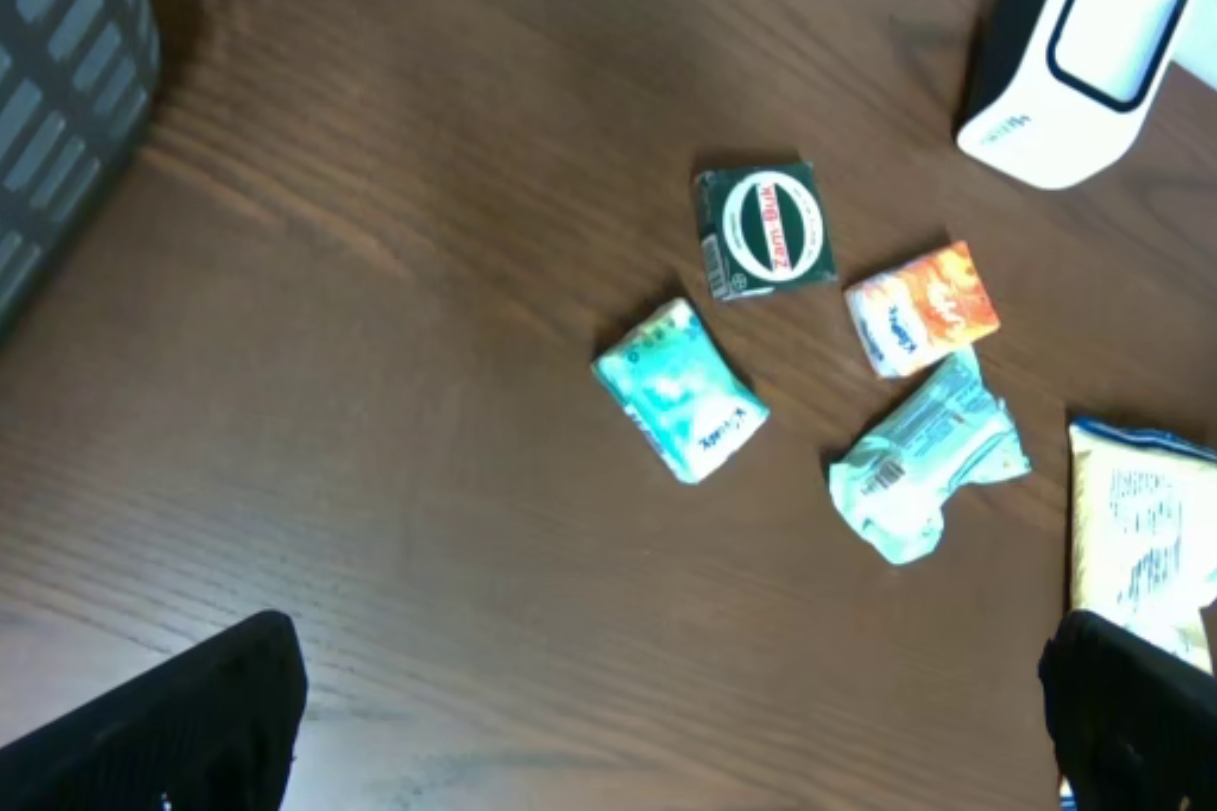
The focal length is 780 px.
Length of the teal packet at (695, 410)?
I'd put the teal packet at (695, 410) at 7.4 centimetres.

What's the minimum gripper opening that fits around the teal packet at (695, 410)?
Around 4.9 centimetres, I'd say.

